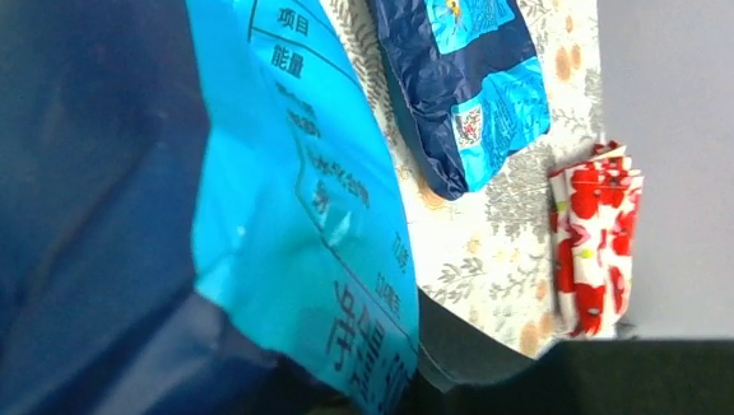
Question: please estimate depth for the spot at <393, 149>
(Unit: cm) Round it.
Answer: 40cm.

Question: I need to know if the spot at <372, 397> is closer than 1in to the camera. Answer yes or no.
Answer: no

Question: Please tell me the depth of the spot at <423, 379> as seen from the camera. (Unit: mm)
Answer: 77mm or so.

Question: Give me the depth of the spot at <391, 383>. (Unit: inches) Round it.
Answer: 3in or so.

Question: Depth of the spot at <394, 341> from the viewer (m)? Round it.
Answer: Somewhere near 0.08m.

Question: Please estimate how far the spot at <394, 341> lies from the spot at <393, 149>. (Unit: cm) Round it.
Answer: I get 33cm.

